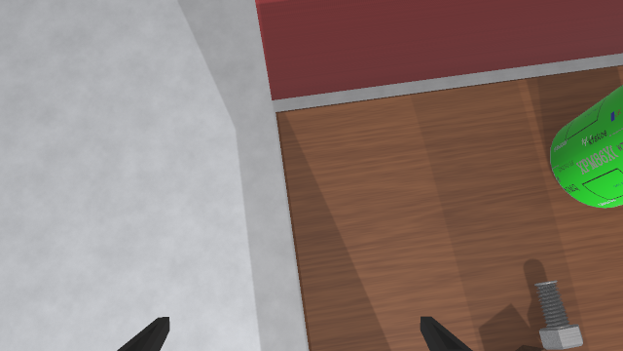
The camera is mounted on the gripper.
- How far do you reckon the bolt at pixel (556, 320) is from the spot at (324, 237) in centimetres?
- I get 17.2 centimetres.
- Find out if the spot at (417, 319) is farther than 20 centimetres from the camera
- Yes
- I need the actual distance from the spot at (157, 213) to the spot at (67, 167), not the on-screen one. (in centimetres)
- Looks like 23.5 centimetres.
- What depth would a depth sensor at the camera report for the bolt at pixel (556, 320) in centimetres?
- Approximately 33.4 centimetres.
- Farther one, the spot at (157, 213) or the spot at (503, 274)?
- The spot at (157, 213), I'd say.
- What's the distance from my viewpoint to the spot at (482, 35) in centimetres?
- The spot at (482, 35) sits about 98.7 centimetres away.
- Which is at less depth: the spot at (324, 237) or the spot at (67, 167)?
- Pretty sure it's the spot at (324, 237).
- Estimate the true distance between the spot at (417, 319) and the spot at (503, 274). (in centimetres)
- Best guess: 7.4 centimetres.
